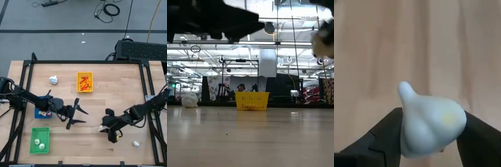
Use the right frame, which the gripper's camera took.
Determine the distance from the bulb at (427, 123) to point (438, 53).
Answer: 16.4 cm
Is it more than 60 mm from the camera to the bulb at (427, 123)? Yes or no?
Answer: yes
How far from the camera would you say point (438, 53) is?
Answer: 23.6 cm
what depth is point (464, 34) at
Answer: 24.0 cm
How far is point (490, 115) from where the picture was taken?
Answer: 19.6 cm
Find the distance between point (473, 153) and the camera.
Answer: 8.0 cm
